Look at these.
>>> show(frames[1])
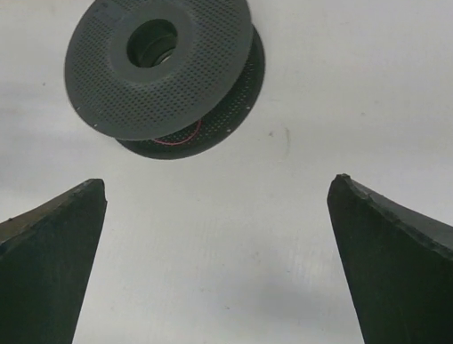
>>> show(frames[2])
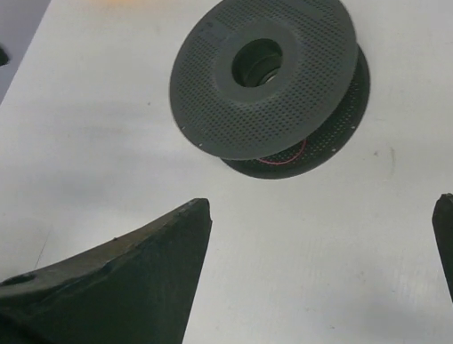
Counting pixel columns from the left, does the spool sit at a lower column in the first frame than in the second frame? yes
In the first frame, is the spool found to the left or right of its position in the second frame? left
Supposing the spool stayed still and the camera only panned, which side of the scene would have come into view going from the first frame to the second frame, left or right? left
